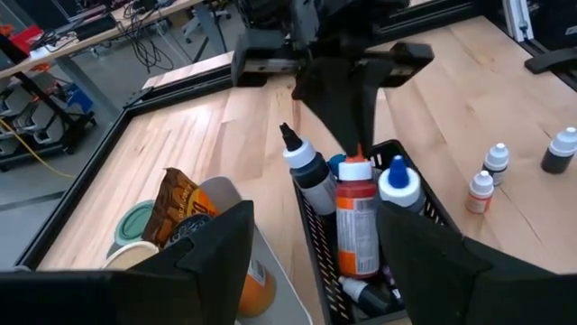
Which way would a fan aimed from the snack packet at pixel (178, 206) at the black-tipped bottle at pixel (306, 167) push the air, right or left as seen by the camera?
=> right
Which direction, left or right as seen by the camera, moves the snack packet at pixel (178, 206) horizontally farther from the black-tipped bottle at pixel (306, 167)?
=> left
